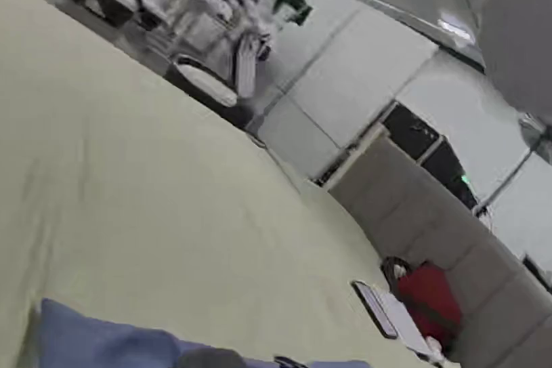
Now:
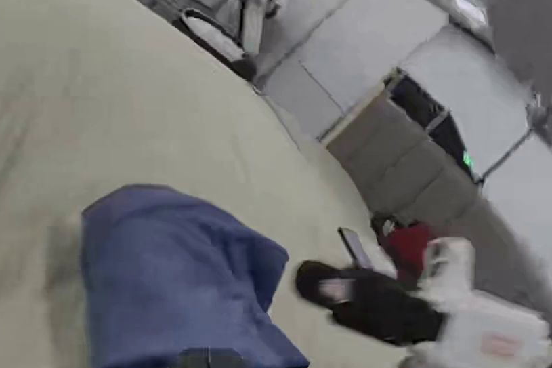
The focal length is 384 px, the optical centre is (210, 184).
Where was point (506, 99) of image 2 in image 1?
[499, 117]
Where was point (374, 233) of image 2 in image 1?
[385, 280]
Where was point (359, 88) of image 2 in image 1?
[355, 123]
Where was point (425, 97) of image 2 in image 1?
[420, 124]
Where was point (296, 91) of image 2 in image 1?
[291, 130]
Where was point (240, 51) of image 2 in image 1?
[234, 96]
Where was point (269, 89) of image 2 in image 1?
[266, 133]
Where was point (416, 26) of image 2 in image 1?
[406, 57]
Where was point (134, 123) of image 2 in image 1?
[152, 209]
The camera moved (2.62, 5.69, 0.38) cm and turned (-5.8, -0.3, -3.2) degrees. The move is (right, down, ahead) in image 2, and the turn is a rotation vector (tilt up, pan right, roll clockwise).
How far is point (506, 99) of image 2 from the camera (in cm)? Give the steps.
Same point in image 1: (499, 117)
Lens distortion: too large to triangulate
Depth ≈ 592.4 cm
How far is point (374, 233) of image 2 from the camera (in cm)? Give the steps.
Same point in image 1: (385, 280)
Lens distortion: too large to triangulate
Depth ≈ 110.2 cm
